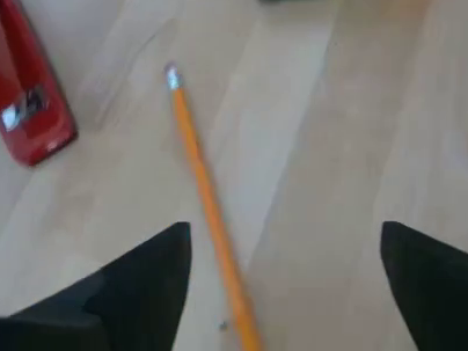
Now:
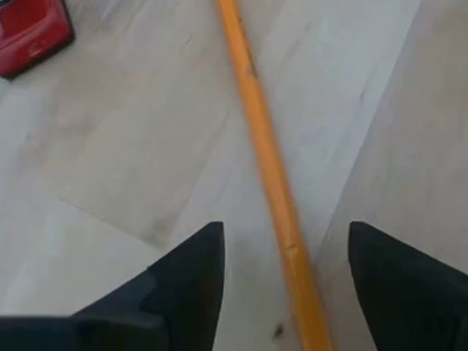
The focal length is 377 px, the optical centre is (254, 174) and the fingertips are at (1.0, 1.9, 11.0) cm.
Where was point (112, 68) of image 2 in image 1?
[106, 156]
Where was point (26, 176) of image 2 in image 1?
[47, 233]
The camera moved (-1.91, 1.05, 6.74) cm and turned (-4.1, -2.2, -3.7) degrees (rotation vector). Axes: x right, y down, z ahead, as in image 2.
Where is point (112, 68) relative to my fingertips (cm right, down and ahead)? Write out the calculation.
In image 1: (106, 156)
Lens distortion: small
Without the rotation = (106, 156) rotated by (4.1, 2.2, 3.7) degrees = (124, 120)
Disparity in y = 120 - 68 = 52 px
Pixels from centre = 120 - 174 = -54 px
Depth = (focal length × move down - pixels from centre × move ahead) / disparity = (377 × 1.05 - (-54) × 6.74) / 52 = (395.85 - (-363.96)) / 52 = 759.81 / 52 = 14.6 cm
Right of the camera = (x - centre x) × depth / focal length = (112 - 254) × 14.6 / 377 = -5.5 cm
Down from the camera = (y - centre y) × depth / focal length = (68 - 174) × 14.6 / 377 = -4.1 cm
From the fingertips = (right, down, depth) - fingertips = (-5.5, -4.1, 14.6) - (1.0, 1.9, 11.0) = (-6.5, -6.0, 3.6) cm
Would closing now pinch that exact spot? no
